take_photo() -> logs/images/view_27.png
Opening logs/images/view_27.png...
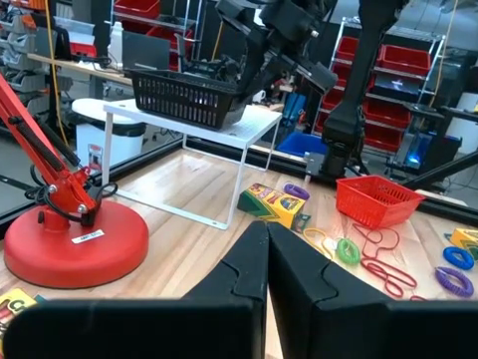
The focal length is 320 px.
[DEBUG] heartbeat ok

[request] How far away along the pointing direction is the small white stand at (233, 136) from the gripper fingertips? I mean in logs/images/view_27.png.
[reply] Estimated 32.2 centimeters.
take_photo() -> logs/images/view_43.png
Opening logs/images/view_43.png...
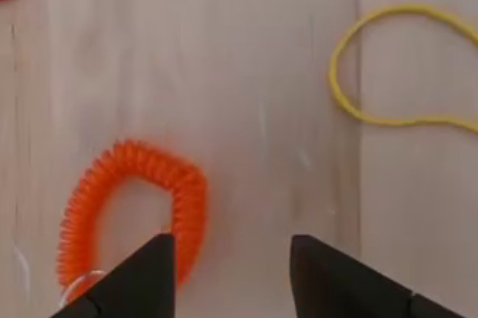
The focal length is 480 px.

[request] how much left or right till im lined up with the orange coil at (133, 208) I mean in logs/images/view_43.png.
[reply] 2.8 centimeters left, approximately.
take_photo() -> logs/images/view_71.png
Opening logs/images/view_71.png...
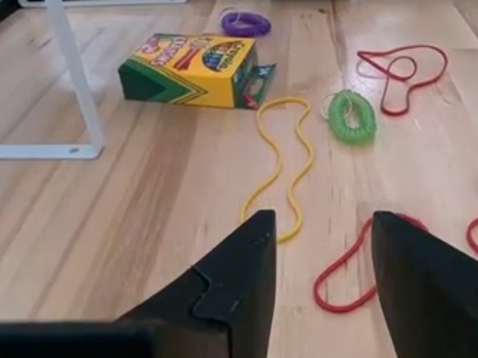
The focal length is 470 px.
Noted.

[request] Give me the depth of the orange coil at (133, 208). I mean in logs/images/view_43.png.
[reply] I'd say 14.3 centimeters.
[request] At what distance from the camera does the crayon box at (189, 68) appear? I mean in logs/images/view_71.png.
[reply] 36.4 centimeters.
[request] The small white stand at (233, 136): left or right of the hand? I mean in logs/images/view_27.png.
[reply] From what I can see, left.
